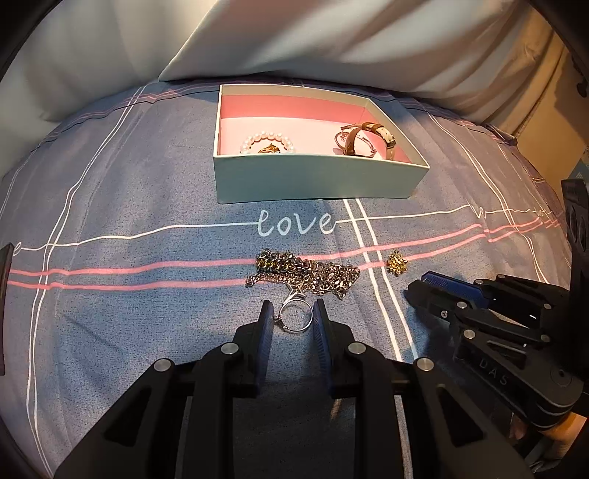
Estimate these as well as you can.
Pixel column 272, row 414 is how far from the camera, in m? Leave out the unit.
0.099
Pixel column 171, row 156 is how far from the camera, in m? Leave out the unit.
0.198
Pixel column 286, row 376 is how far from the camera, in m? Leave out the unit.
0.113
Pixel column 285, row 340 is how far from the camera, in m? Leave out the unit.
0.127
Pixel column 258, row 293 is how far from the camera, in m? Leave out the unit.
0.141
